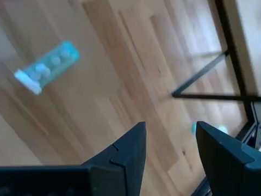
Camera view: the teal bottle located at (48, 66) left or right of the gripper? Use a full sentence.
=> In the photo, the teal bottle located at (48, 66) is found to the left of the gripper.
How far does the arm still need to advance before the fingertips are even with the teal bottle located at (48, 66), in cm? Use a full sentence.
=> The axial distance from the jaws to the teal bottle located at (48, 66) is 9.7 centimeters.
